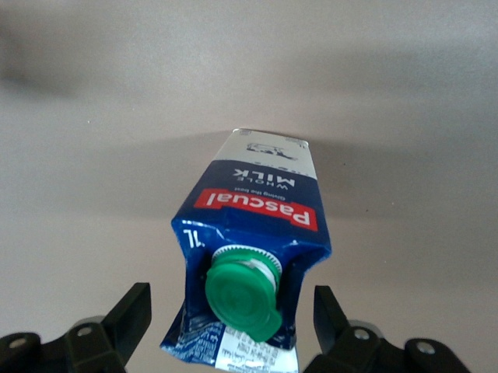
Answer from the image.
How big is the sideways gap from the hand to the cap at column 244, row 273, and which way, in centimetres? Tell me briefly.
Around 0.8 cm to the right.
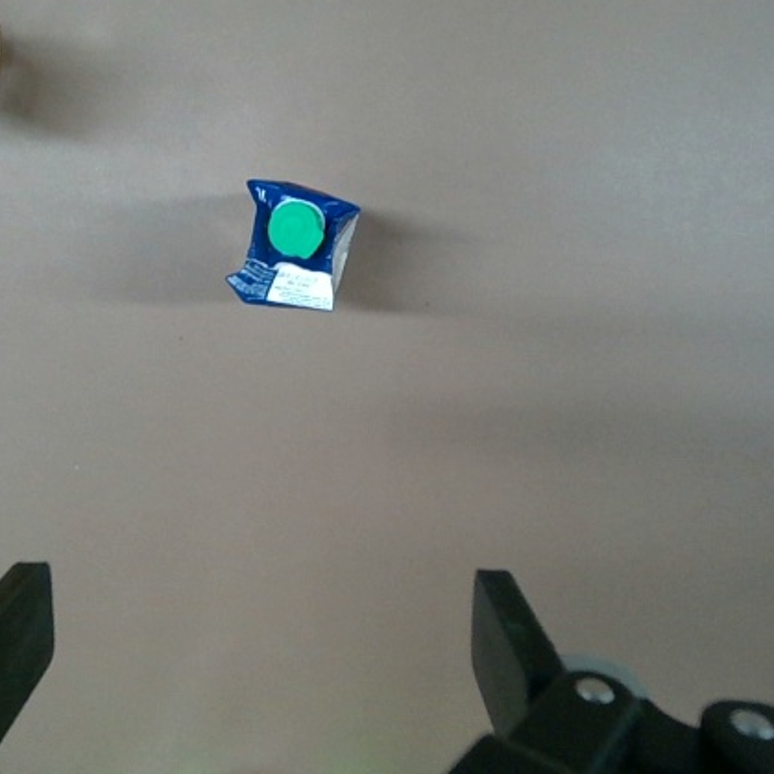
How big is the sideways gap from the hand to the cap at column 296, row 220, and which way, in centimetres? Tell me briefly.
Around 0.3 cm to the right.
